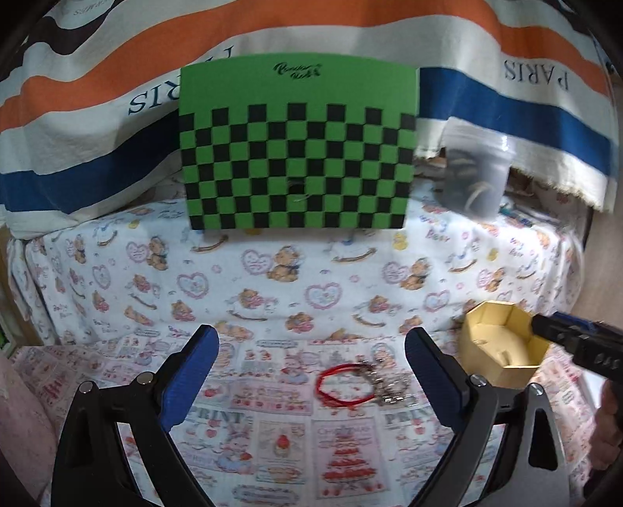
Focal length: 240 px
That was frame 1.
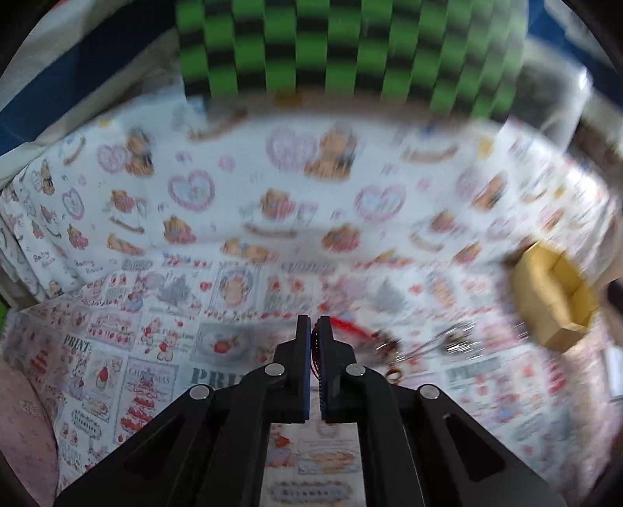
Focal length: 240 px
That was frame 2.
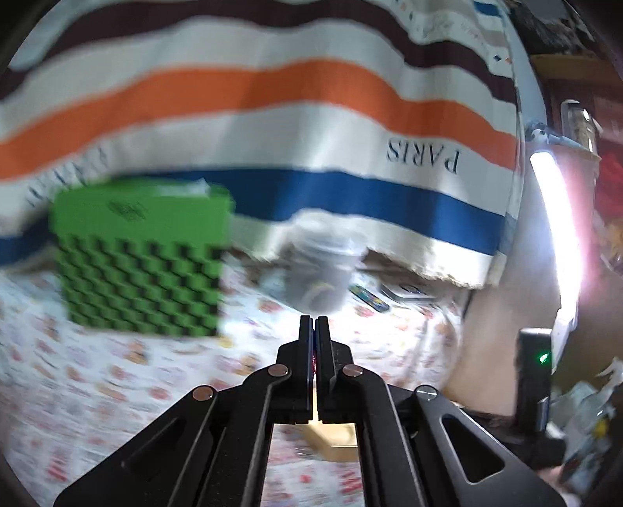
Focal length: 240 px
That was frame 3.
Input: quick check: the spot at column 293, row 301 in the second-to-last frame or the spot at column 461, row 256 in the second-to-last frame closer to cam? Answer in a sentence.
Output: The spot at column 293, row 301 in the second-to-last frame is nearer.
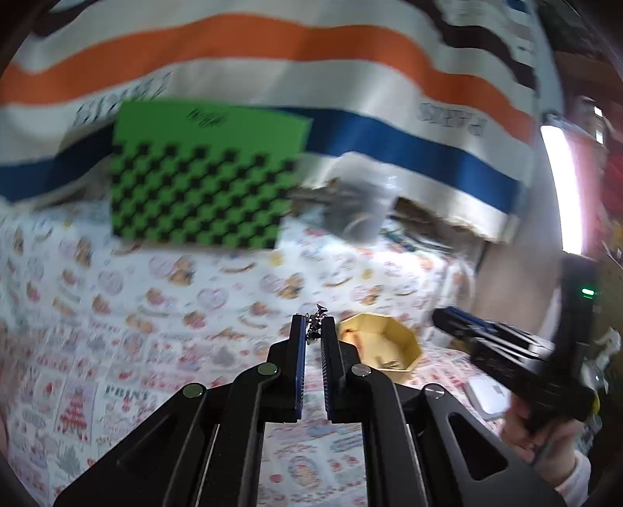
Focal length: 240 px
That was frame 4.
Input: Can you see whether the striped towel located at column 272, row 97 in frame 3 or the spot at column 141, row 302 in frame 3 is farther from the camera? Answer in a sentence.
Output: The striped towel located at column 272, row 97 in frame 3 is further.
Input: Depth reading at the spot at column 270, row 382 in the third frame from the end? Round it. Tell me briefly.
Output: I'd say 7 cm.
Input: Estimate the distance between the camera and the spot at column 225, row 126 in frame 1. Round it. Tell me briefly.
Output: 14 cm.
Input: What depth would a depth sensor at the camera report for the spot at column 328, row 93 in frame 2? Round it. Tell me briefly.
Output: Roughly 11 cm.
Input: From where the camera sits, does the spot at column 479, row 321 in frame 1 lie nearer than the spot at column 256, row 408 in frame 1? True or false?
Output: False.
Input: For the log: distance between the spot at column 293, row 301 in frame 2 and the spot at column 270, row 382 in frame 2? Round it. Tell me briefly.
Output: approx 11 cm
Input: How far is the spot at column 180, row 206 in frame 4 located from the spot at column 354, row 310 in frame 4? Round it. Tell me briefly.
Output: ~28 cm
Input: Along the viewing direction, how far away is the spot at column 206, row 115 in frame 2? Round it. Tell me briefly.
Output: About 11 cm from the camera.
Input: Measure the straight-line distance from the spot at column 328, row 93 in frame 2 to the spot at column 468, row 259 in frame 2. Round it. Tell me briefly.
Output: Approximately 20 cm.
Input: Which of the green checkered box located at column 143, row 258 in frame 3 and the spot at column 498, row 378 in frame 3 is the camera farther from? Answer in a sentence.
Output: That would be the spot at column 498, row 378 in frame 3.
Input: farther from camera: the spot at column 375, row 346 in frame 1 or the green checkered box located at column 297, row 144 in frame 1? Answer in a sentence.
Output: The spot at column 375, row 346 in frame 1, it's more distant.
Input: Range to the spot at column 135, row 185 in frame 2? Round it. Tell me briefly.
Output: It's roughly 14 cm from the lens.
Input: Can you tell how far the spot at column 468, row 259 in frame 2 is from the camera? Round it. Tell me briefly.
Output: It's about 21 cm away.
